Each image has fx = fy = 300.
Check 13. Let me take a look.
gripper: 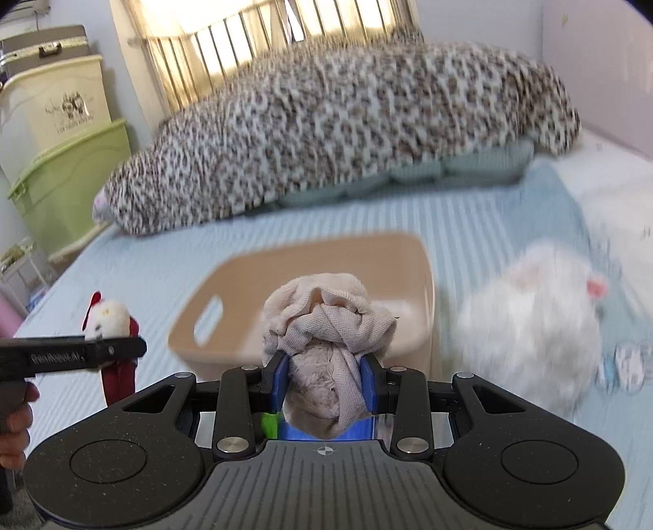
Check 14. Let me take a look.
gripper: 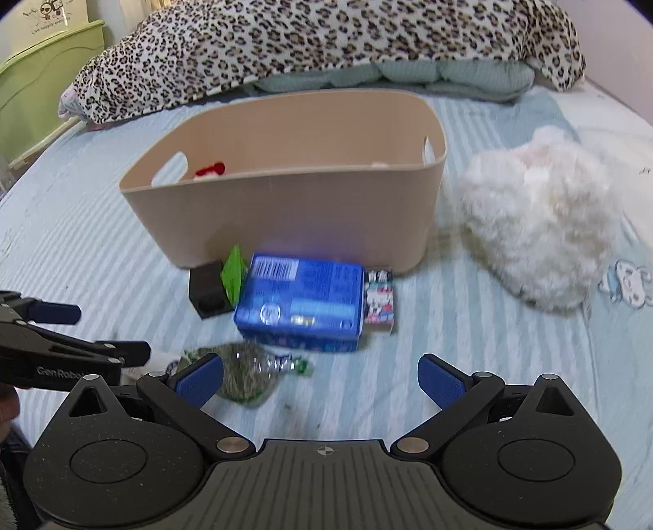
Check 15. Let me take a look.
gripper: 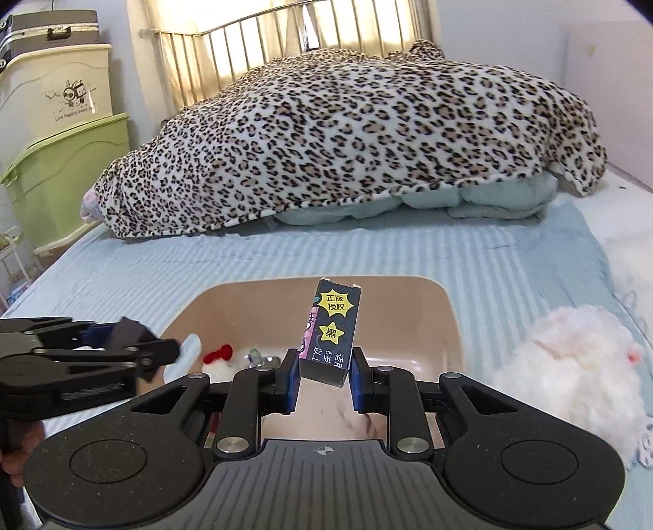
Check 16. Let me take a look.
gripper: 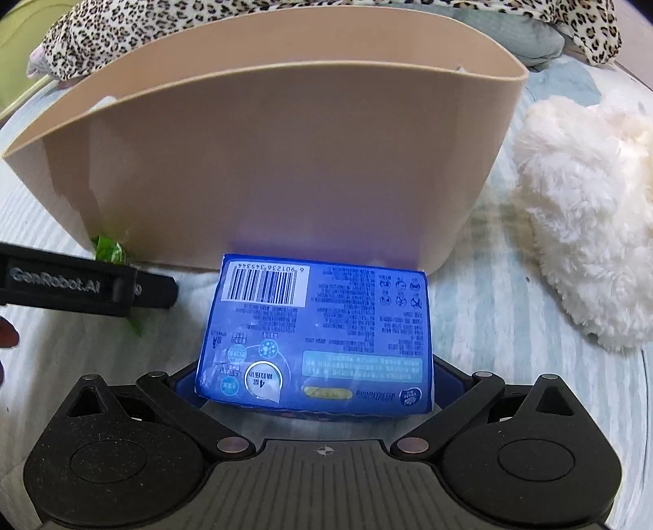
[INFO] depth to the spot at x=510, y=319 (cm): 15.0
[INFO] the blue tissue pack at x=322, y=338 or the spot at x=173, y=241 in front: blue tissue pack at x=322, y=338
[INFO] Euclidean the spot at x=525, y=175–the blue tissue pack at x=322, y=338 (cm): 12.7
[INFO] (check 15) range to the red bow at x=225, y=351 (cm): 36.3
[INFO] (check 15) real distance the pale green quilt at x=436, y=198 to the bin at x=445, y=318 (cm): 45.0
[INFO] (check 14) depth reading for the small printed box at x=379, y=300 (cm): 23.8
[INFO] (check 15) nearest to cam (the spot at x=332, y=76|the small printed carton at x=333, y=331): small printed carton at x=333, y=331
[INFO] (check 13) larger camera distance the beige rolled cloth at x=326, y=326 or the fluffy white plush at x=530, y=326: fluffy white plush
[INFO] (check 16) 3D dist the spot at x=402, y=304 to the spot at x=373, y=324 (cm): 1.4
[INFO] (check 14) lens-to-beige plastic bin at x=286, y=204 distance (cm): 21.1
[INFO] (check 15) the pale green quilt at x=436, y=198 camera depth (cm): 64.2
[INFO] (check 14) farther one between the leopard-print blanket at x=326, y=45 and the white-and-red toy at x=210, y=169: leopard-print blanket
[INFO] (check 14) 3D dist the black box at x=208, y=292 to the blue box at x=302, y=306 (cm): 8.6
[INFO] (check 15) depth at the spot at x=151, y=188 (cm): 74.3
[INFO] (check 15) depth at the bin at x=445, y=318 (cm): 27.8
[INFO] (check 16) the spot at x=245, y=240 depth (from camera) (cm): 13.3
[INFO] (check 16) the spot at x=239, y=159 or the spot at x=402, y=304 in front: spot at x=239, y=159
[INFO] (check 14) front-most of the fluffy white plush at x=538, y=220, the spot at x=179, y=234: fluffy white plush at x=538, y=220
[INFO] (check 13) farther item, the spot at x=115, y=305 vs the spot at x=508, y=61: spot at x=508, y=61
